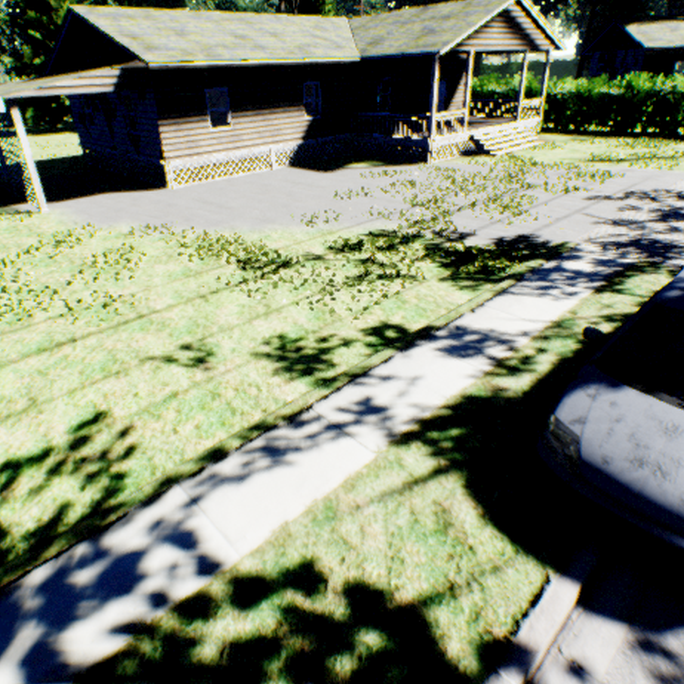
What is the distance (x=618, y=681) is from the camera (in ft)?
11.9

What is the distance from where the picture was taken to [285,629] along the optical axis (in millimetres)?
3793

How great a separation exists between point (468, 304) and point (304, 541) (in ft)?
17.6

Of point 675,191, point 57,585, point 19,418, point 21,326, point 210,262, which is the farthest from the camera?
point 675,191

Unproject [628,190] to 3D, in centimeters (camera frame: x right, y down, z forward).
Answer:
(933, -502, 1562)

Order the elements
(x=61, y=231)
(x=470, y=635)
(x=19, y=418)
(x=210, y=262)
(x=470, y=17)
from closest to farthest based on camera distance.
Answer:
1. (x=470, y=635)
2. (x=19, y=418)
3. (x=210, y=262)
4. (x=61, y=231)
5. (x=470, y=17)

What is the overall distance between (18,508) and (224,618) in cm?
264

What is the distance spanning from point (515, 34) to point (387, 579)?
25517mm

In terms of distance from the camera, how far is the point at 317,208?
48.7ft

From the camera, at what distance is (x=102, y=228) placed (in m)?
13.5

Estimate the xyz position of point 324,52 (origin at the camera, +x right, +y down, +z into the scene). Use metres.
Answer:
(-0.75, -12.72, 19.68)

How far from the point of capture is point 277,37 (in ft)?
65.5

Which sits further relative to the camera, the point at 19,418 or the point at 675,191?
the point at 675,191

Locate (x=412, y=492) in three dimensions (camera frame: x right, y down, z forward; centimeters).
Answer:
(68, 147, 491)

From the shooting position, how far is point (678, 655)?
3.79 metres

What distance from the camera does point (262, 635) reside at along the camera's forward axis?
3755 mm

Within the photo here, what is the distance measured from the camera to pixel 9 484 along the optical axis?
5140mm

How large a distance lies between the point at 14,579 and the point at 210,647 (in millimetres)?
1906

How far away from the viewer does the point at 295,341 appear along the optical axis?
767 centimetres

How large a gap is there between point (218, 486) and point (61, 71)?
77.3 ft

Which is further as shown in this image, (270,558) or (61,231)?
(61,231)

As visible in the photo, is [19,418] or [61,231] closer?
[19,418]

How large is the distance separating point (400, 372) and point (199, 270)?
5.87 meters
